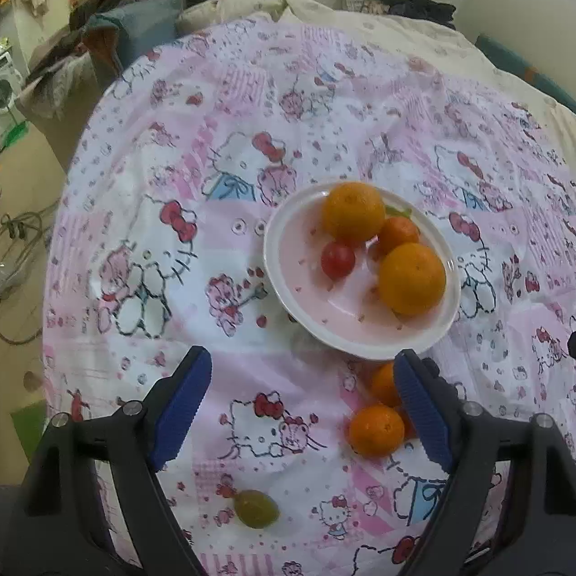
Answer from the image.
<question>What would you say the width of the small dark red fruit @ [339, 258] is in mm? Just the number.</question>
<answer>31</answer>
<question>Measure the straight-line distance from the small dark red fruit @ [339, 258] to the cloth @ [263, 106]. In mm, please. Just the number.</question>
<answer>301</answer>
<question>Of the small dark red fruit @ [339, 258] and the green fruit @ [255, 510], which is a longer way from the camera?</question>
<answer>small dark red fruit</answer>
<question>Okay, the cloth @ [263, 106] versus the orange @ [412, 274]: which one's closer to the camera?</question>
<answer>orange</answer>
